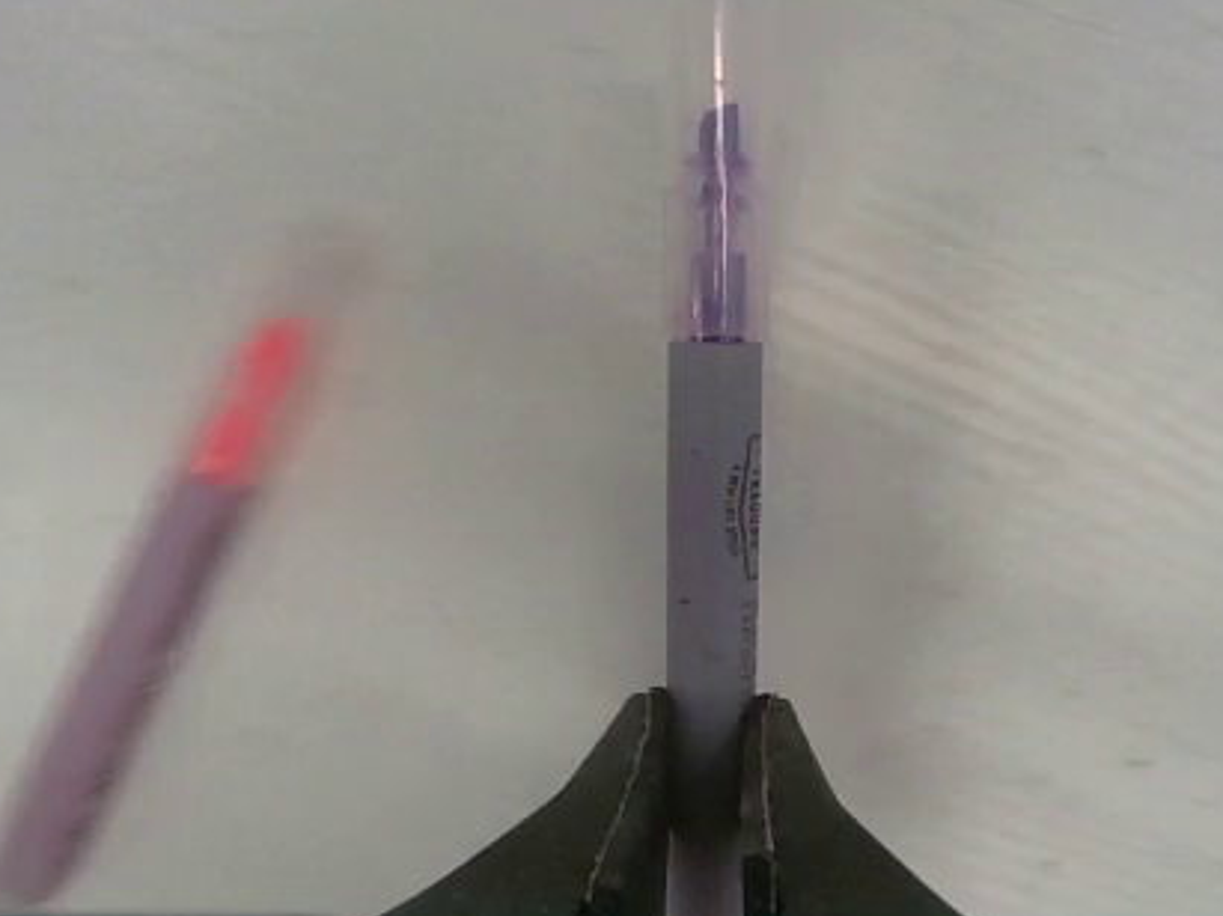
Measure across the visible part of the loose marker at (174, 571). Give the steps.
Actual size ~ 1.4 cm
Endpoints: (133, 550), (212, 590)
Apparent size = sqrt((212 - 133)**2 + (590 - 550)**2) = 89 px
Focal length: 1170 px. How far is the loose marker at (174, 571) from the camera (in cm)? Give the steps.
Depth = focal length * actual size / apparent size = 1170 * 1.4 / 89 = 18.4 cm
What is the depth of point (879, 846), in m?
0.096
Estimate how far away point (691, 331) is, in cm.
13.4
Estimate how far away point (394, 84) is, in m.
0.167
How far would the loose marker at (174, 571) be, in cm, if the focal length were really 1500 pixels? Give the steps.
Depth = focal length * actual size / apparent size = 1500 * 1.4 / 89 = 23.6 cm
